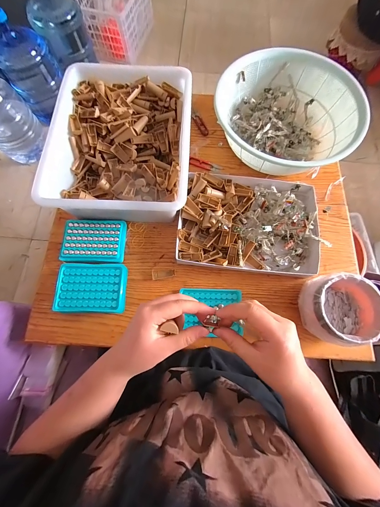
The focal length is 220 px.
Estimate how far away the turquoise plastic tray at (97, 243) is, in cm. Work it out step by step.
Opposite edges: (62, 241), (125, 243)
Actual size parallel to the image plane ≈ 14.2 cm
Size in pixels = √((125 - 62)² + (243 - 241)²) = 63 px
Depth = focal length · actual size / size in pixels = 220 · 14.2 / 63 = 49.6 cm
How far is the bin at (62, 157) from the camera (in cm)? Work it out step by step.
Opposite edges: (41, 152), (190, 152)
Actual size parallel to the image plane ≈ 33.5 cm
Size in pixels = 190 - 41 = 149 px
Depth = focal length · actual size / size in pixels = 220 · 33.5 / 149 = 49.5 cm
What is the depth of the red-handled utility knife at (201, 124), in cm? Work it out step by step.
Opposite edges: (192, 112), (207, 135)
Actual size parallel to the image plane ≈ 7.6 cm
Size in pixels = √((207 - 192)² + (135 - 112)²) = 27 px
Depth = focal length · actual size / size in pixels = 220 · 7.6 / 27 = 61.9 cm
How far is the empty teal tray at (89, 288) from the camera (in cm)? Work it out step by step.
Opposite edges: (55, 288), (126, 288)
Actual size parallel to the image plane ≈ 14.7 cm
Size in pixels = 126 - 55 = 71 px
Depth = focal length · actual size / size in pixels = 220 · 14.7 / 71 = 45.5 cm
